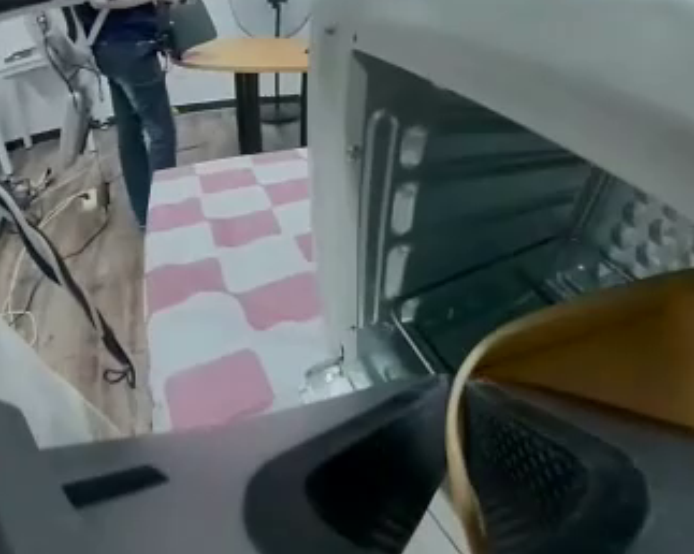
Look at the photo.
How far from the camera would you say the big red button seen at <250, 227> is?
I can't spot any big red button.
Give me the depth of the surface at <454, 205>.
Approximately 17.1 centimeters.
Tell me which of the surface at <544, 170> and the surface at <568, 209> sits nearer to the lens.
the surface at <544, 170>
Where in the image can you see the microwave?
<484, 194>
